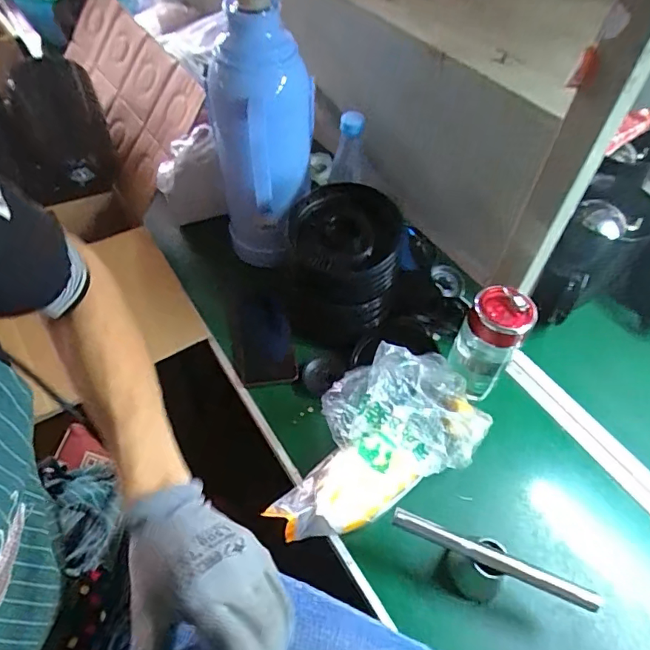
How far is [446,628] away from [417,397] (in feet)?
0.791

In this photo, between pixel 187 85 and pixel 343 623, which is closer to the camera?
pixel 343 623

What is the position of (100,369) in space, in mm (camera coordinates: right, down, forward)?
(-183, 37, 395)

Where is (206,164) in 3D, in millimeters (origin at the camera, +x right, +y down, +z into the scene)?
(-187, -253, 763)

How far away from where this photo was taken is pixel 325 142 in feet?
2.863

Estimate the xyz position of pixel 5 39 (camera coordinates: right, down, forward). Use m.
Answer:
(-0.684, -0.611, 1.035)

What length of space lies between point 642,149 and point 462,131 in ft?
1.187

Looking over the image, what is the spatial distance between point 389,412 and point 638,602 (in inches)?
13.13

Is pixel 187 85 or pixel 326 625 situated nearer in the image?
pixel 326 625

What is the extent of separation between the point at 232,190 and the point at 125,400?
400 millimetres

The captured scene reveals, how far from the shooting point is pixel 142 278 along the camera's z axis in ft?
2.374

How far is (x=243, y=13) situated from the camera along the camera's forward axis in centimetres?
55.2

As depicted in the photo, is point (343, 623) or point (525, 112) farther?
point (525, 112)

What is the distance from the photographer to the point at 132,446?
0.390 metres

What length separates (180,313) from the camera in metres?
0.708

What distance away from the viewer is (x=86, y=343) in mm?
396

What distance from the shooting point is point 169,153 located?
2.307ft

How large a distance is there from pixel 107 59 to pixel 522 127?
664 millimetres

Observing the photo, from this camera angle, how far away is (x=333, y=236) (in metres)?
0.597

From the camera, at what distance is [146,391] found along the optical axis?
0.407 m

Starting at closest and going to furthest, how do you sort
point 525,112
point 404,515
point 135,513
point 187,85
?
point 135,513
point 404,515
point 525,112
point 187,85

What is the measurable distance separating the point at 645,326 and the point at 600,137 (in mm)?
416

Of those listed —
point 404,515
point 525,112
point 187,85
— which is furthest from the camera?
point 187,85
